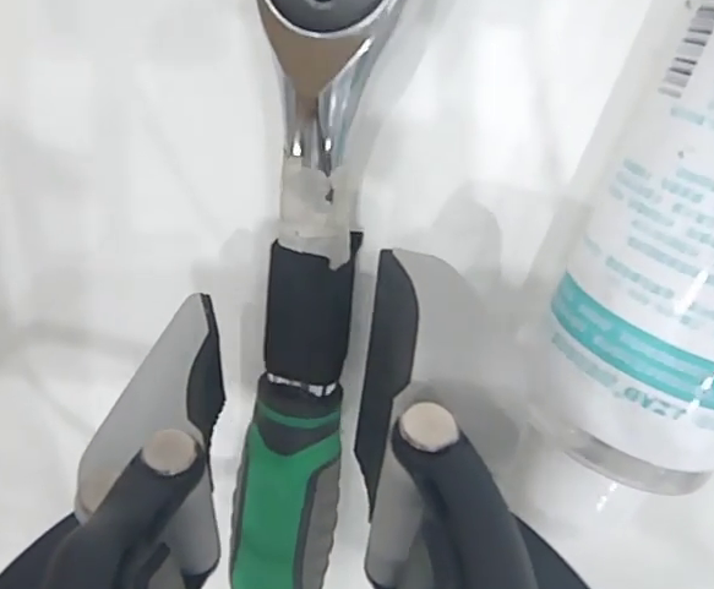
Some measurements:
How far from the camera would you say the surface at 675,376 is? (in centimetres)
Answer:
Maybe 9.6 cm.
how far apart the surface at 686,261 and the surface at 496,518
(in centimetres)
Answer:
4.7 cm or so.
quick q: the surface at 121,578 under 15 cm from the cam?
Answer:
Yes
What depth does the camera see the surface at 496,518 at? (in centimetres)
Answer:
Somewhere near 7.6 cm.
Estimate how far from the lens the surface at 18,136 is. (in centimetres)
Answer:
15.7 cm, roughly.
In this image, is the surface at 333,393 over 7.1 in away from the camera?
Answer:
No
